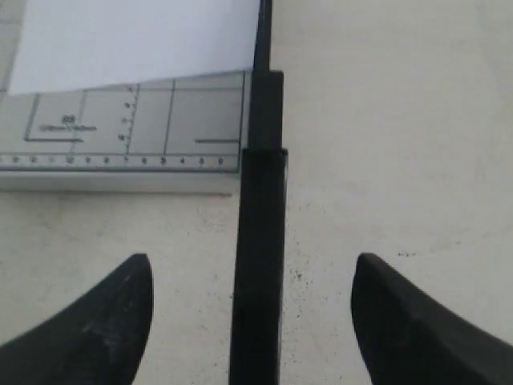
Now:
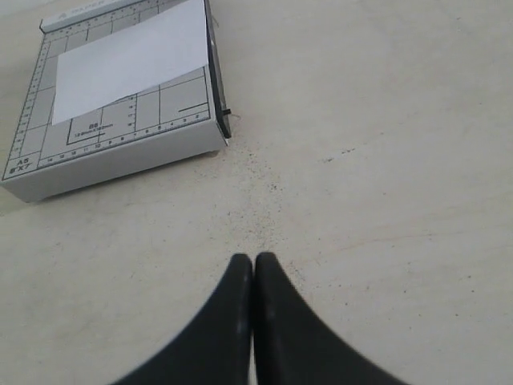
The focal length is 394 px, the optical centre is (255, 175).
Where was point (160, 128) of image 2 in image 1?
[164, 163]
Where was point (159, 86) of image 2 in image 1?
[175, 82]
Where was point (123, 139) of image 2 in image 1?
[107, 163]
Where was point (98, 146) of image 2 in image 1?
[70, 161]
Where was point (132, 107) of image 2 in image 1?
[129, 108]
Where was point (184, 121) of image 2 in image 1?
[201, 163]
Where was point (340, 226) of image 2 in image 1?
hidden
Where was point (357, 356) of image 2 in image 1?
on the gripper
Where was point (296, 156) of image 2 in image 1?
[335, 237]
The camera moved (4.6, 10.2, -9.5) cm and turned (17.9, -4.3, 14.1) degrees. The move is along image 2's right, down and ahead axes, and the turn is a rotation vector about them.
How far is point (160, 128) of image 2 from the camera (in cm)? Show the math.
Match in image 1: (164, 163)
Lens distortion: small
With the camera's turn undone = (164, 163) rotated by (-17.9, 4.3, -14.1) degrees = (206, 307)
Disparity in y = 307 - 128 = 179 px
Pixels from centre = 307 - 175 = 132 px
Depth = (focal length * move down - pixels from centre * move ahead) / disparity = (394 * 10.2 - 132 * (-9.5)) / 179 = (4018.8 - (-1254)) / 179 = 5272.8 / 179 = 29.5 cm
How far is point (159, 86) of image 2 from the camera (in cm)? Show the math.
Match in image 1: (175, 82)
Lens distortion: small
With the camera's turn undone = (175, 82) rotated by (-17.9, 4.3, -14.1) degrees = (202, 224)
Disparity in y = 224 - 86 = 138 px
Pixels from centre = 224 - 175 = 49 px
Depth = (focal length * move down - pixels from centre * move ahead) / disparity = (394 * 10.2 - 49 * (-9.5)) / 138 = (4018.8 - (-465.5)) / 138 = 4484.3 / 138 = 32.5 cm
